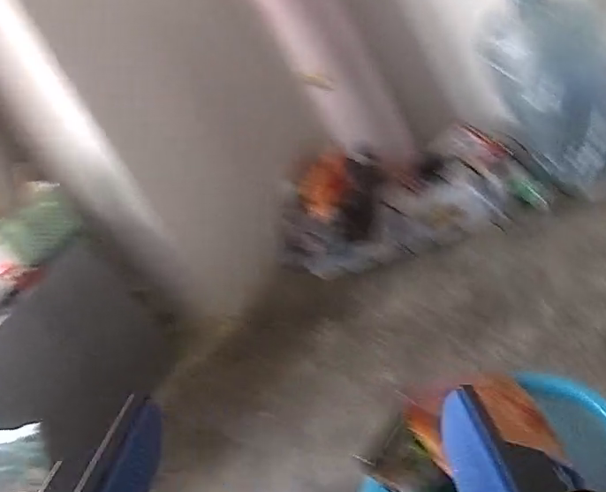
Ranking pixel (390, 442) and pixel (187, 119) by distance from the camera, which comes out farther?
Pixel (187, 119), it's more distant.
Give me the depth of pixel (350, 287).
It's about 1.23 meters away.
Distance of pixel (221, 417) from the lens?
Its depth is about 1.07 meters.
